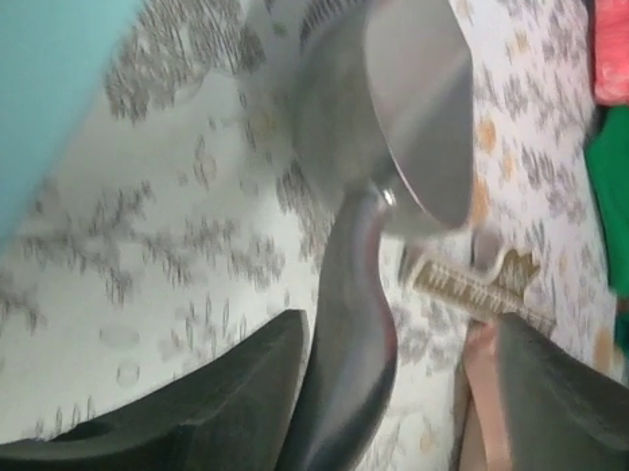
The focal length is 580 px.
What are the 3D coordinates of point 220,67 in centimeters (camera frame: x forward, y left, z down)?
(19.6, 2.9, -5.4)

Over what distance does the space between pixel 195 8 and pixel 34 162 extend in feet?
0.45

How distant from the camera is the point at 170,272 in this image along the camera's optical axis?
7.31 inches

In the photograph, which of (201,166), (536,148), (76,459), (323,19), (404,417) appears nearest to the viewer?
(76,459)

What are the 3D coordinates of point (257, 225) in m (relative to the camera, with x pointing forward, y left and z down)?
(0.207, 0.019, -0.003)

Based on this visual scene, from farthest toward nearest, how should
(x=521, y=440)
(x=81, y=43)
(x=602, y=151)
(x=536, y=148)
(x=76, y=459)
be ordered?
(x=602, y=151), (x=536, y=148), (x=521, y=440), (x=81, y=43), (x=76, y=459)

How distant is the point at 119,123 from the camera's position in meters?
0.17

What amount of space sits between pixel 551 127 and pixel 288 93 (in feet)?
0.71

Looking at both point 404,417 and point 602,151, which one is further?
point 602,151

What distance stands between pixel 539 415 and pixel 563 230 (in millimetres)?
309

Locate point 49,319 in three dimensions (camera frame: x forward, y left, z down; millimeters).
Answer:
(164, 68, 22)

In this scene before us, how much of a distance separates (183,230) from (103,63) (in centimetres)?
11.7

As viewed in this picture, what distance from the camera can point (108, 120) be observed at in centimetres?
17.3

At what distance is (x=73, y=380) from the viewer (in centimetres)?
16.8

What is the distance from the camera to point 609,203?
1.318 feet

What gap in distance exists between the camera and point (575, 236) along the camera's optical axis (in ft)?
1.28

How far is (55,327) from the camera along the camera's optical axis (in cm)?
16.5

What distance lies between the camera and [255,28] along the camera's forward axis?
0.670ft

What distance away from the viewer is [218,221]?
19.7cm

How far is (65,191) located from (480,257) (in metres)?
0.21

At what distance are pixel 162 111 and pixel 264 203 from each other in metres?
0.05

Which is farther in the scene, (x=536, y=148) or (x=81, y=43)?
(x=536, y=148)

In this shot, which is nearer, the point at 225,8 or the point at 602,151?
the point at 225,8
